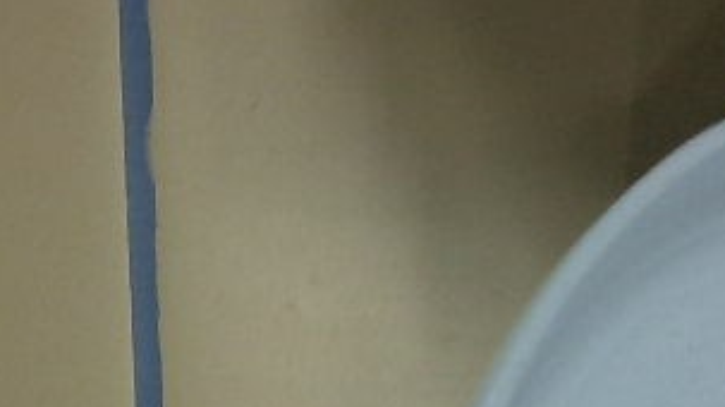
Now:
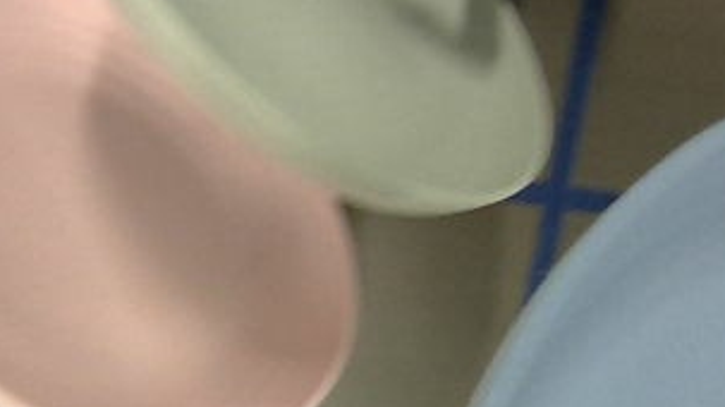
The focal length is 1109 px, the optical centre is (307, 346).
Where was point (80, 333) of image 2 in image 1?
out of view
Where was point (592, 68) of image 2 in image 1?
out of view
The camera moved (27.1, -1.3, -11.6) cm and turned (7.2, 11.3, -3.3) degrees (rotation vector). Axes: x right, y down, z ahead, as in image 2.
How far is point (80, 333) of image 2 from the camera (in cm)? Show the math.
Same point in image 1: out of view, so can't triangulate
Depth by eye ~ 36.2 cm
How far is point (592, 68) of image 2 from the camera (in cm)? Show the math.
Same point in image 1: out of view, so can't triangulate
Depth by eye ~ 46.4 cm
